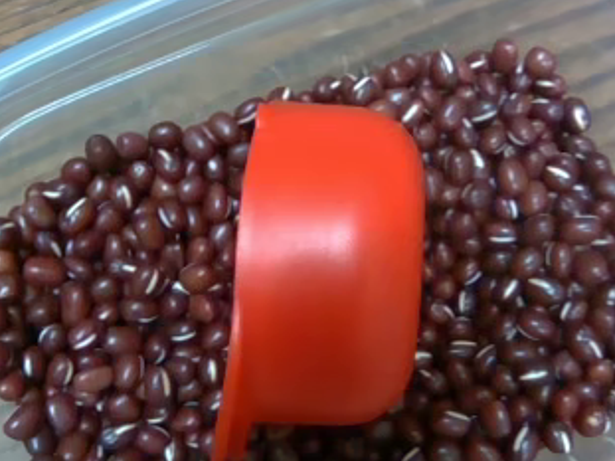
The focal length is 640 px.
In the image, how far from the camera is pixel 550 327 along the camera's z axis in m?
0.139

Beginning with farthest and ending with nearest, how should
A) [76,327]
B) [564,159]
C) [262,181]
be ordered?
[564,159], [76,327], [262,181]

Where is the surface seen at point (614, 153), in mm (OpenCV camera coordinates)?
(85, -21, 192)

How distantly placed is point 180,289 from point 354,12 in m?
0.111

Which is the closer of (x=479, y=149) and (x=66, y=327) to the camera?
(x=66, y=327)

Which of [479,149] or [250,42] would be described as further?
[250,42]

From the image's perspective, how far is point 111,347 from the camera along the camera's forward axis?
0.125 metres

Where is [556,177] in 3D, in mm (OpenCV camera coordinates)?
(53, -11, 147)

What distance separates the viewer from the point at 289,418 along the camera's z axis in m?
0.106

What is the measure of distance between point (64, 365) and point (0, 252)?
0.087 ft

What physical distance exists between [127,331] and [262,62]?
9.9 centimetres

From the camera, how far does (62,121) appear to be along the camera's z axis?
0.182 m

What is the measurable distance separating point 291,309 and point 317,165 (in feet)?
0.078

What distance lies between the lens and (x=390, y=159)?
0.358 ft

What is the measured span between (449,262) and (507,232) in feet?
0.045

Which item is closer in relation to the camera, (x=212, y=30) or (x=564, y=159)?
(x=564, y=159)

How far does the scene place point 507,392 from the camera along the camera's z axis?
13.6 centimetres

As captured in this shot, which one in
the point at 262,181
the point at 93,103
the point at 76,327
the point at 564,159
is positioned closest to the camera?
the point at 262,181

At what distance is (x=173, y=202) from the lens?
0.133 m

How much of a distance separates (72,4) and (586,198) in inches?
6.07

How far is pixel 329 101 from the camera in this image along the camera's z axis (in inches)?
6.05

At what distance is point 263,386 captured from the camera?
0.331ft

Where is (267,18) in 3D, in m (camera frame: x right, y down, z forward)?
(-0.012, -0.063, 0.196)
